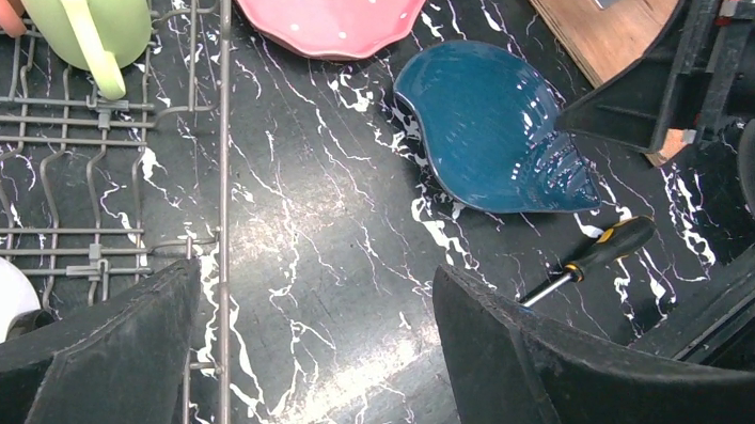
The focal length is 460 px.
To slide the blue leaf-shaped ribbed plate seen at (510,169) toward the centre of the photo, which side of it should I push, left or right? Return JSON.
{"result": "right"}
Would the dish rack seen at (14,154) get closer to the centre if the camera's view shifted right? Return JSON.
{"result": "no"}
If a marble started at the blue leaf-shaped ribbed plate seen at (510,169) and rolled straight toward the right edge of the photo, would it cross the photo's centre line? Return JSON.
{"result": "no"}
